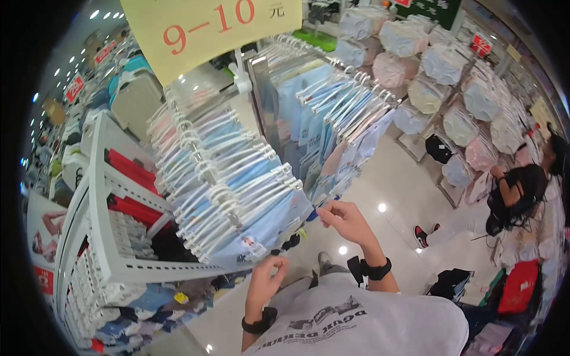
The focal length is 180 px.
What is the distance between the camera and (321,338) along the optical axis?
8.19 inches

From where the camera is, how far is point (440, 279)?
1064 millimetres

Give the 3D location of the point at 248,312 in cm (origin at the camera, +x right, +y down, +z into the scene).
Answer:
(-11.7, 29.0, 33.1)

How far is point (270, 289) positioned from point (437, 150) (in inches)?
67.87

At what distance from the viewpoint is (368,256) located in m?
0.352

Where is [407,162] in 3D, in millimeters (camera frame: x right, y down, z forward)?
(1139, -242, 1671)

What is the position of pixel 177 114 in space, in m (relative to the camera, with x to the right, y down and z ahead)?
(-0.287, -0.166, 0.333)

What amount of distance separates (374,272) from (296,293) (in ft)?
0.823

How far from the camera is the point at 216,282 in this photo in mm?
828

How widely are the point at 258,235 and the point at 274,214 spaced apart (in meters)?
0.065

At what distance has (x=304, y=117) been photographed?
50.2cm

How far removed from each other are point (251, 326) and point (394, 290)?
13.54 inches

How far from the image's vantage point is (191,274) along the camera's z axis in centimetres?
32.8

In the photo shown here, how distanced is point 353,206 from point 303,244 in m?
1.258

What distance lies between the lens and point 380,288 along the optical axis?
34.2 cm

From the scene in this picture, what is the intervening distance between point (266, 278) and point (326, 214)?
0.635 ft

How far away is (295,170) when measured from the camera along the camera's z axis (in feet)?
2.820

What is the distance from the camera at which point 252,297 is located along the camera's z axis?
1.115ft
